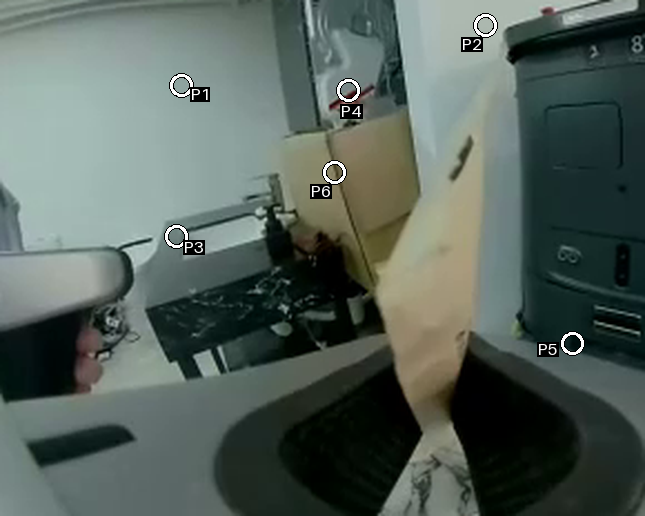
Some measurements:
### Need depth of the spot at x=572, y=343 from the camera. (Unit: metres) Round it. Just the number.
0.6

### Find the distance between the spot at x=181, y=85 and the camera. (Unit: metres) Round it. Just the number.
2.8

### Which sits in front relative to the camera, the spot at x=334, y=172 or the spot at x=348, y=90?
spot at x=334, y=172

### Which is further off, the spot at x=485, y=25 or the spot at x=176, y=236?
spot at x=176, y=236

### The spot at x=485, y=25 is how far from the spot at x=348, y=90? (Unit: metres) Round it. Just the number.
0.9

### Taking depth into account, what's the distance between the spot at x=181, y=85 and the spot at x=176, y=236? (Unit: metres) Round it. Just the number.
2.2

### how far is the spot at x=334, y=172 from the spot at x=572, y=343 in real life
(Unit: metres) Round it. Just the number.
0.7

